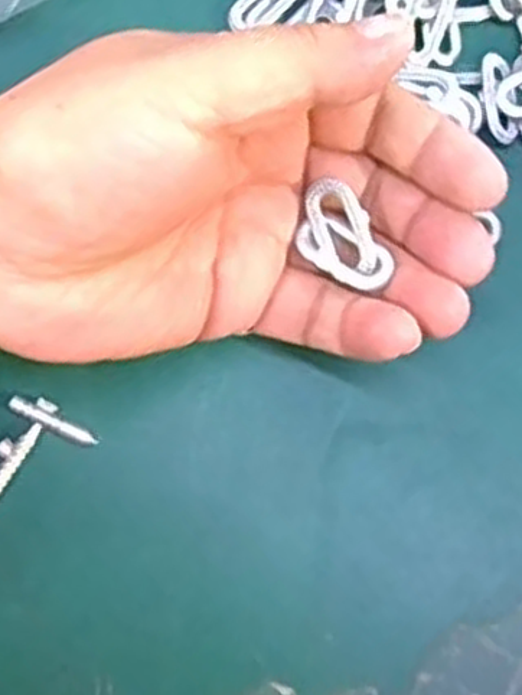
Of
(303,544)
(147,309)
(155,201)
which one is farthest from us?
(303,544)

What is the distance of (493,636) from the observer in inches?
10.42

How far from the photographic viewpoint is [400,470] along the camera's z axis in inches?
10.69

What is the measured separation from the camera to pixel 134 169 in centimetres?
19.5

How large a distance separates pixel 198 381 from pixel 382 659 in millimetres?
85

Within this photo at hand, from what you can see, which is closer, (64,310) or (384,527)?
(64,310)

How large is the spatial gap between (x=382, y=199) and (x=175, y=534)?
0.335 feet

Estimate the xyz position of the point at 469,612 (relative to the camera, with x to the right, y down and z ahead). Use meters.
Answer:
(0.054, 0.067, 0.266)

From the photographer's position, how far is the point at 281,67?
201 millimetres

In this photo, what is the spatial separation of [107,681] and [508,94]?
0.191m

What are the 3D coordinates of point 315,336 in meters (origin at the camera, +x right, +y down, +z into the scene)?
(0.013, -0.003, 0.249)

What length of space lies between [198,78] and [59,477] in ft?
0.394

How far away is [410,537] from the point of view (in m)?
0.269

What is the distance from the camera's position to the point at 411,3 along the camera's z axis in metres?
0.275

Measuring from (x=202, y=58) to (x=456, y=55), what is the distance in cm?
11.7

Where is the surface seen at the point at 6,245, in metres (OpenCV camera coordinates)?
(-0.052, -0.021, 0.206)

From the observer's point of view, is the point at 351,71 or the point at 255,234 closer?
the point at 351,71

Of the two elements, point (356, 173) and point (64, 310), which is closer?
point (64, 310)

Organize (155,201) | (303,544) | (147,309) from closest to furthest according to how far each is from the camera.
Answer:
1. (155,201)
2. (147,309)
3. (303,544)

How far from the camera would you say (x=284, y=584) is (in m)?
0.267

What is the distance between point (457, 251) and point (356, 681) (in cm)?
11.2

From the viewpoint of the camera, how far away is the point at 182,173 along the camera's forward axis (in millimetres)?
200

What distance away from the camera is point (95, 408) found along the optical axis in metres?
0.271
